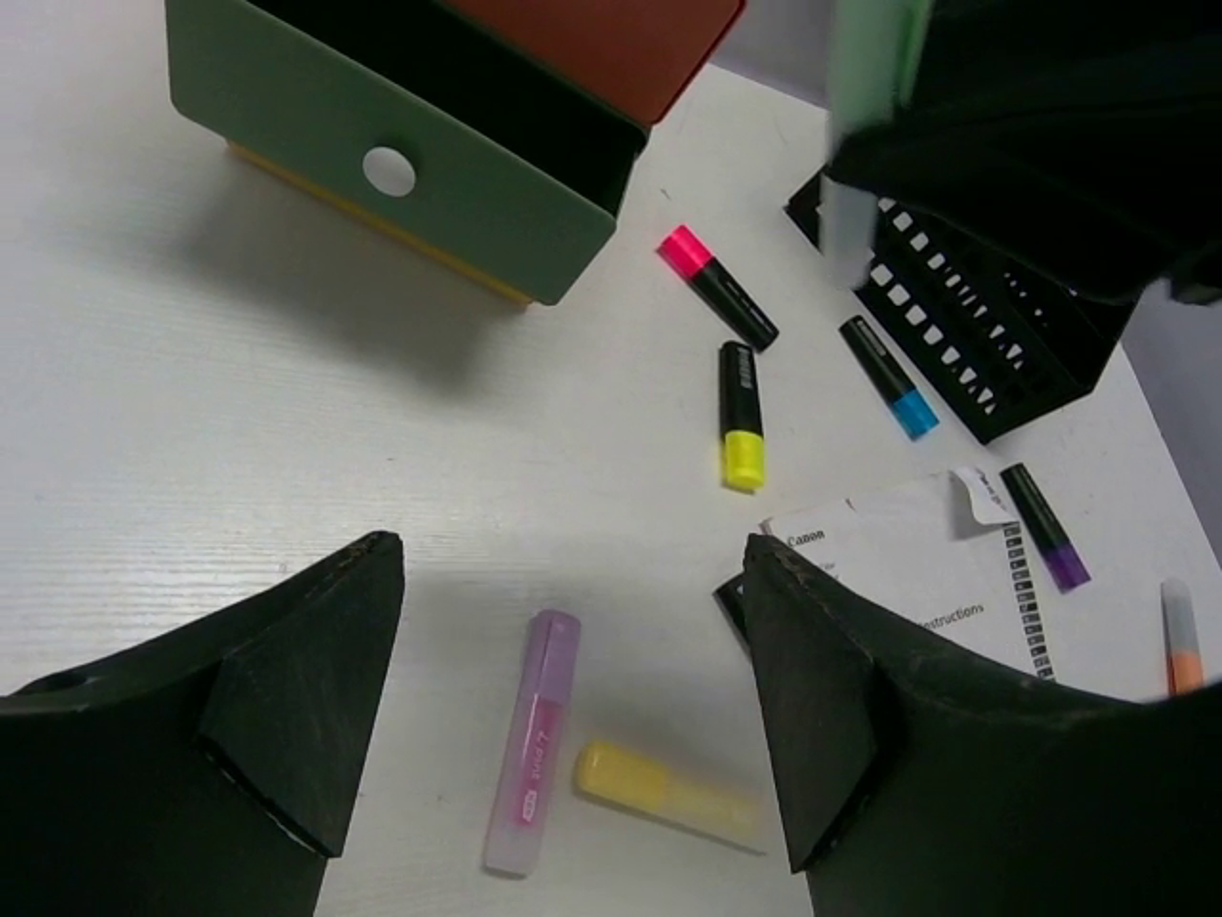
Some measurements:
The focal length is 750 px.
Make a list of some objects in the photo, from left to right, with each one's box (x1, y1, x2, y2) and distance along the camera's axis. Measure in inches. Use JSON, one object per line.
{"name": "green box", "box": [166, 0, 647, 304], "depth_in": 12.1}
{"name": "purple highlighter", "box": [483, 609, 580, 877], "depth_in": 13.2}
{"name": "yellow highlighter", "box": [575, 741, 762, 852], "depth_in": 13.8}
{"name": "black yellow highlighter", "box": [720, 342, 766, 493], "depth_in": 18.6}
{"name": "white paper sheet", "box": [762, 468, 1052, 678], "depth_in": 19.7}
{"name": "black mesh basket", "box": [785, 174, 1136, 443], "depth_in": 22.2}
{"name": "black blue highlighter", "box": [840, 317, 939, 439], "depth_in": 22.6}
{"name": "purple highlighter", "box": [1001, 462, 1090, 592], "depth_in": 23.0}
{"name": "orange highlighter", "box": [1161, 579, 1203, 695], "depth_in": 23.9}

